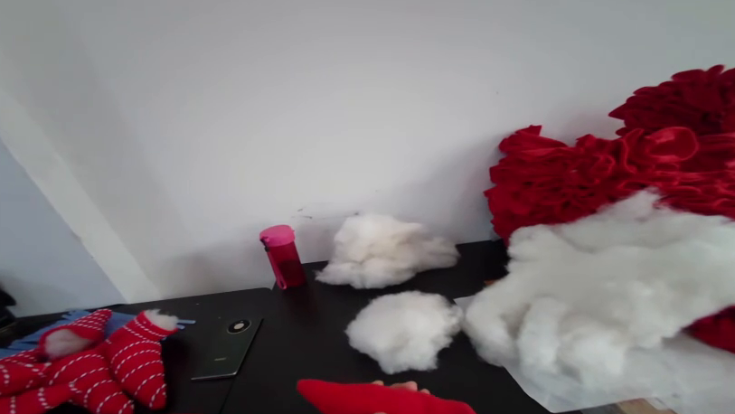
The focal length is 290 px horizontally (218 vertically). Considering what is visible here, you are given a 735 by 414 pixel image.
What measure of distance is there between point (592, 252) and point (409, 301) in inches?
11.34

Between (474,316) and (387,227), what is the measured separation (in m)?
0.274

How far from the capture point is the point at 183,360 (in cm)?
44.2

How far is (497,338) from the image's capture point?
0.380m

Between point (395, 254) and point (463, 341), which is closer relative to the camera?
point (463, 341)

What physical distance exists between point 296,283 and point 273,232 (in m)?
0.186

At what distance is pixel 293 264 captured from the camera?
65.6cm

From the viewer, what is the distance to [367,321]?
17.21 inches

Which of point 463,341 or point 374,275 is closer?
point 463,341

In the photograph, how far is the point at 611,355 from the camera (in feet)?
1.133

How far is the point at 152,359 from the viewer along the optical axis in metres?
0.401

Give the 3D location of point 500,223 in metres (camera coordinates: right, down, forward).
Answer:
(0.316, 0.055, 0.686)

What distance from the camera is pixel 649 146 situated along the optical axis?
1.564 feet

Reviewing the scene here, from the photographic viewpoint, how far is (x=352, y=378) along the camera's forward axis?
1.257 ft

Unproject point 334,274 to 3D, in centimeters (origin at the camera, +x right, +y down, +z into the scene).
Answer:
(-7.3, 20.0, 60.8)

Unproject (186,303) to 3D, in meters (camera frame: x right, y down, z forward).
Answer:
(-0.457, 0.323, 0.672)

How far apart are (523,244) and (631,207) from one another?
158 millimetres

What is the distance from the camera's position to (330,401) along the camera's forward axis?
0.212 metres

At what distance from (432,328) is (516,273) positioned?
0.611 feet

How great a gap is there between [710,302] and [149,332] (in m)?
0.809
